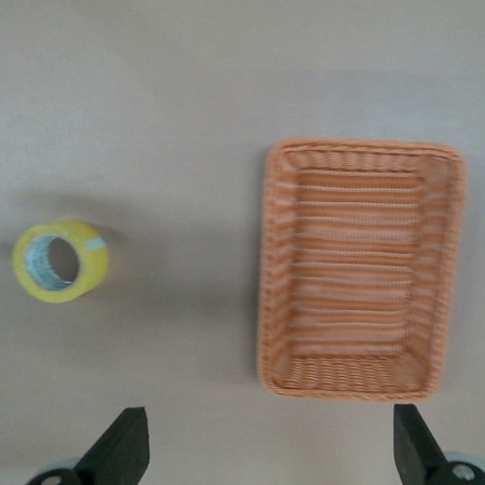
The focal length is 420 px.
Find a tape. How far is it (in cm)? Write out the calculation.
Pixel: (35, 272)
Edge pixels: (55, 222), (66, 300)
Apparent size = √((66 − 55)² + (300 − 222)²) = 79 px
Physical size ≈ 10.7 cm
Distance from the camera = focal length × physical size / apparent size = 420 × 10.7 / 79 = 56.9 cm
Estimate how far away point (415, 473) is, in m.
0.122
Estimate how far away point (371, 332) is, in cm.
61.2
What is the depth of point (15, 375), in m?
0.643
